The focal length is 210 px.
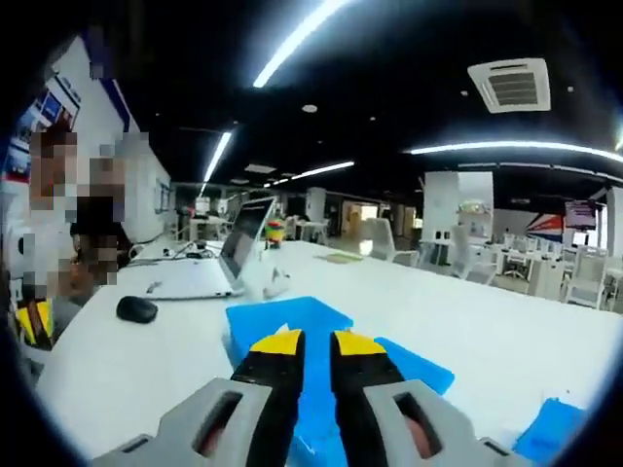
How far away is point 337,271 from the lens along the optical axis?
79.0 centimetres

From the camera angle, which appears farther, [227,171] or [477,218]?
[227,171]

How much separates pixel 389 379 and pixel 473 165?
5.357 metres

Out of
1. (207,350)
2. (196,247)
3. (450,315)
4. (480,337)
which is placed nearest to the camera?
(207,350)

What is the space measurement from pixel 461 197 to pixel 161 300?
13.827 ft

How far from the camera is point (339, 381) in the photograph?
6.6 cm

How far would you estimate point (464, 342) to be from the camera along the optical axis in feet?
0.892

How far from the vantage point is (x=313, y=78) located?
1.994 meters

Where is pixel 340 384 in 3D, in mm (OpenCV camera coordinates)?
(9, 58, 64)

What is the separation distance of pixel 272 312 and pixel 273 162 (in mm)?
5074

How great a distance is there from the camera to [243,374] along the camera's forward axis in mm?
61

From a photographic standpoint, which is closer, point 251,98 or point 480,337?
point 480,337

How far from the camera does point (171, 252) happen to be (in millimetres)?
754

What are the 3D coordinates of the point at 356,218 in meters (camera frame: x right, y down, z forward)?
(0.937, -0.398, 4.864)

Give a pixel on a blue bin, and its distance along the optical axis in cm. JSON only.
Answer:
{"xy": [282, 319], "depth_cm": 33.7}

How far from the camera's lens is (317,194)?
494.2 cm

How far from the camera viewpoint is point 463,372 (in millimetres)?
195

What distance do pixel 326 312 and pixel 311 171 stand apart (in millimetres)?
4779
